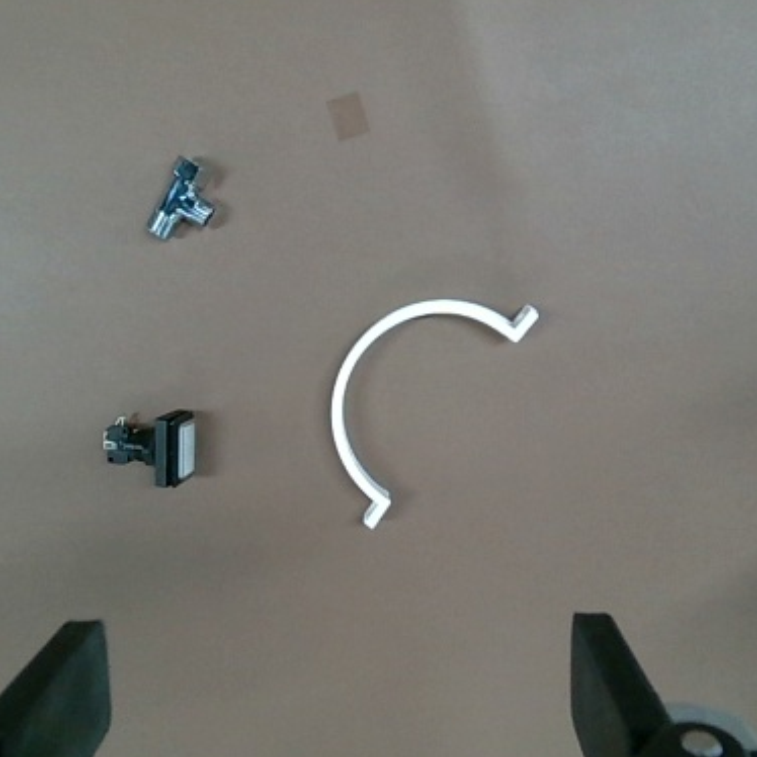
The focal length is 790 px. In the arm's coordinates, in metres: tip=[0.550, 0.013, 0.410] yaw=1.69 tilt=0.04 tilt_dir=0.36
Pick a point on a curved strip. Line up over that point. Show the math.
Curved strip: pixel (515, 326)
Where the gripper would land: (373, 349)
Offset right in the picture ≈ 0.103 m
Offset up in the picture ≈ 0.015 m
Picture right, in the arm's axes = (cos(yaw), sin(yaw)) = (cos(1.69), sin(1.69)) = (-0.119, 0.993)
Picture up, in the arm's axes = (-sin(yaw), cos(yaw)) = (-0.993, -0.119)
Move = offset right × picture right + offset up × picture up = 0.103 × (-0.119, 0.993) + 0.015 × (-0.993, -0.119) = (-0.027, 0.100) m
New position = tip + move = (0.550, 0.013) + (-0.027, 0.100) = (0.523, 0.113) m
Length of the move = √((-0.027)² + 0.100²) = 0.104 m
Lined up to begin with (within 0.02 m)? 0.104 ≥ 0.02, so no
